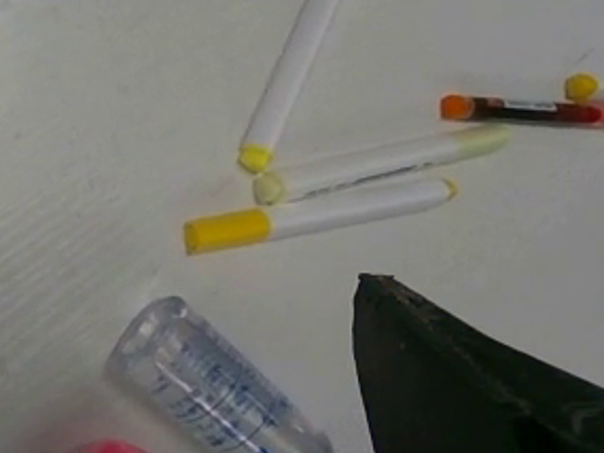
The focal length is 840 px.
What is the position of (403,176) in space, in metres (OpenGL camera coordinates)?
(0.041, 0.021, -0.358)

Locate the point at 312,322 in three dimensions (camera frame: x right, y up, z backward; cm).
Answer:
(0.3, -3.8, -33.5)

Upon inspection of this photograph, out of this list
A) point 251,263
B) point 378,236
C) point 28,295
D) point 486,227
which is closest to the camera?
point 28,295

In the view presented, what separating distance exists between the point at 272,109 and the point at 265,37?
0.091ft

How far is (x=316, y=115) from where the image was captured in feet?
1.09

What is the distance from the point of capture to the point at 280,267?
326mm

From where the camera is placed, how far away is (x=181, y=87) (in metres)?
0.30

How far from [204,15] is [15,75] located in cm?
7.6

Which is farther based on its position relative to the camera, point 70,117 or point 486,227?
point 486,227

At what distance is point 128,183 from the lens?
0.950ft

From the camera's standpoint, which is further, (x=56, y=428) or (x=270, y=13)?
(x=270, y=13)

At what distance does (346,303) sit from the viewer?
13.52 inches

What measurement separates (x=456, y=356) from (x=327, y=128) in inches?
9.29

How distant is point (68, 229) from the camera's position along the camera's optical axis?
27.8 cm

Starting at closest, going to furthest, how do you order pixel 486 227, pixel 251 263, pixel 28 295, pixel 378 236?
pixel 28 295 → pixel 251 263 → pixel 378 236 → pixel 486 227

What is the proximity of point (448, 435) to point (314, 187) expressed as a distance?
0.23m

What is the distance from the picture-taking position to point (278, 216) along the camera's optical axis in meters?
0.32

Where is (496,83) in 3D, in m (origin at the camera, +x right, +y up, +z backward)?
(0.084, 0.063, -0.386)

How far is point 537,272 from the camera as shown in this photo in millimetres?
402

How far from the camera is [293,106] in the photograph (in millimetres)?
327

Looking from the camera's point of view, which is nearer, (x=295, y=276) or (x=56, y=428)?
(x=56, y=428)

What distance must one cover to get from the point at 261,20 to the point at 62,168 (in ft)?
0.32

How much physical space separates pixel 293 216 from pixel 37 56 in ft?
0.38
